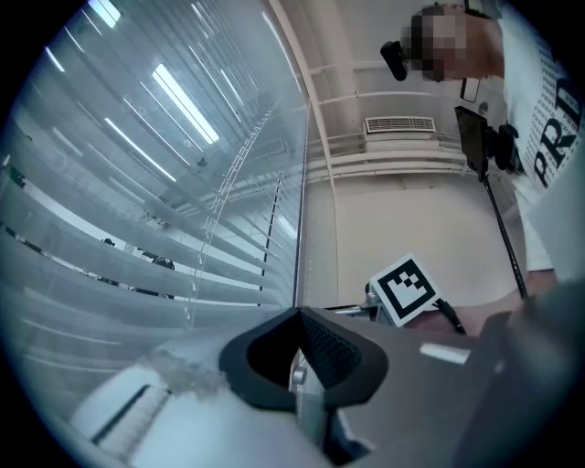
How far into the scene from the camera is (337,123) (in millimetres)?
1668

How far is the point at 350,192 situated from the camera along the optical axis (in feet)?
6.33

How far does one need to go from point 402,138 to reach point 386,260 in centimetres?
154.3

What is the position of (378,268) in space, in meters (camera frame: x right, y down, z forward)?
(0.935, 0.393, 1.370)

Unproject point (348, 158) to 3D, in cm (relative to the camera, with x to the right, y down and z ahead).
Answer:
(66.9, -92.6, 152.6)

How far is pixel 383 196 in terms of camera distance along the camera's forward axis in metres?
1.76

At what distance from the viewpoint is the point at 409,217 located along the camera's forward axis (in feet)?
4.96

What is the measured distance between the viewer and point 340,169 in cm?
167.2

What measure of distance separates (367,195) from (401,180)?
0.69 meters

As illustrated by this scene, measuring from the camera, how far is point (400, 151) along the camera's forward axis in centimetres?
134.0

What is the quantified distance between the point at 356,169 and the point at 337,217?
0.69 meters

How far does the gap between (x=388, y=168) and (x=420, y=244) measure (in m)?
1.07

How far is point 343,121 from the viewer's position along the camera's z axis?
161.5 cm

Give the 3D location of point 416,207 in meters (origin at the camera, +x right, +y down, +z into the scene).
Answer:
(1.697, -0.364, 1.539)

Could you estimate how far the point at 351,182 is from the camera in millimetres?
2021

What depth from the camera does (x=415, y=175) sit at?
5.749 ft
